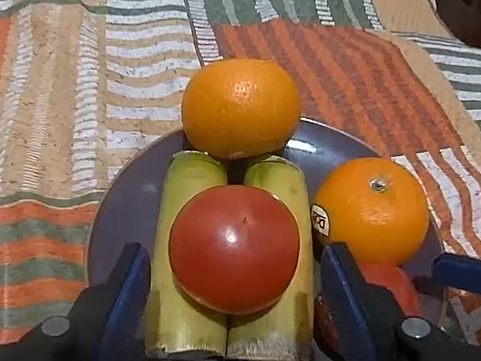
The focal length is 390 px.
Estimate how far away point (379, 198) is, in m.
0.181
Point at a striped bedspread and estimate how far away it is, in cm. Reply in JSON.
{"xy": [14, 98], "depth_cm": 25.3}
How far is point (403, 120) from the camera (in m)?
0.280
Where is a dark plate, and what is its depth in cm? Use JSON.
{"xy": [123, 200], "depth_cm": 20.7}
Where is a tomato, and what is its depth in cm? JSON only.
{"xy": [235, 247], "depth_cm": 12.6}
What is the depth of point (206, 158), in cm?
20.9
